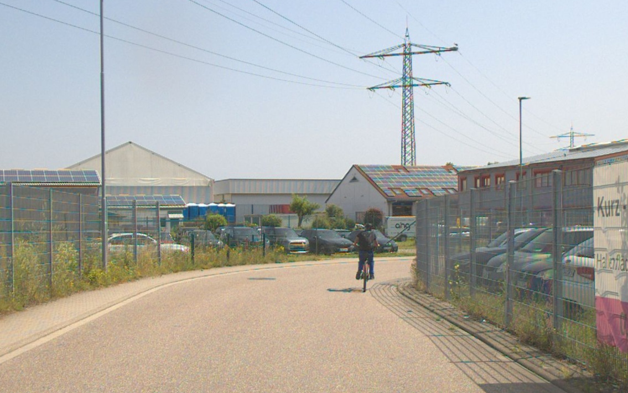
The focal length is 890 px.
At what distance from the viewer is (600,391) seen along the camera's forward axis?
7.98 m

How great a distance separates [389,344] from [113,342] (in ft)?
11.6

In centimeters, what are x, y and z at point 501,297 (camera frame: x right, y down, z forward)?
(285, 147, 1358)

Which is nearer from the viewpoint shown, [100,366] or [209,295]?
[100,366]

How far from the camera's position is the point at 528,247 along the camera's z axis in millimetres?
12069

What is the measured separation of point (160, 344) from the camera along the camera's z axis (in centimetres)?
1118

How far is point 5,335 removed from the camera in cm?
1176

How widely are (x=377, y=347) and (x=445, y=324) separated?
115 inches

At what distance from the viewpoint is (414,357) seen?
1034 centimetres

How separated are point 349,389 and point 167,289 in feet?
43.4

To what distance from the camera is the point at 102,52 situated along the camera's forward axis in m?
22.4

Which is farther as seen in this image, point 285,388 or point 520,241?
point 520,241

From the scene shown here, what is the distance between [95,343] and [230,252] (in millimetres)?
20863

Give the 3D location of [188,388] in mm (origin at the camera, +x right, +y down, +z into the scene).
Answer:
(-1164, 1700, 8269)

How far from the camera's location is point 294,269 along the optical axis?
3043cm

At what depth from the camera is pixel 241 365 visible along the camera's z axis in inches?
382

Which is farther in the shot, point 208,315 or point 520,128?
point 520,128

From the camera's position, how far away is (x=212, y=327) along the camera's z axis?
13.1m

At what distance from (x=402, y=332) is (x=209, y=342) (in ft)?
9.64

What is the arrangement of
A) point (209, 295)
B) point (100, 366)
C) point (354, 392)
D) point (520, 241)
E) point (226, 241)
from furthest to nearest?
point (226, 241) → point (209, 295) → point (520, 241) → point (100, 366) → point (354, 392)

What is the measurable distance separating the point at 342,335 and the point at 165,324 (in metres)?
2.87

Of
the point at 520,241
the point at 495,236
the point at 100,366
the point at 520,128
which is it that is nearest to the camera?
the point at 100,366

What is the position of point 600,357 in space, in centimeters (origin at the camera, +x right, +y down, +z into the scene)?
(281, 151, 874)
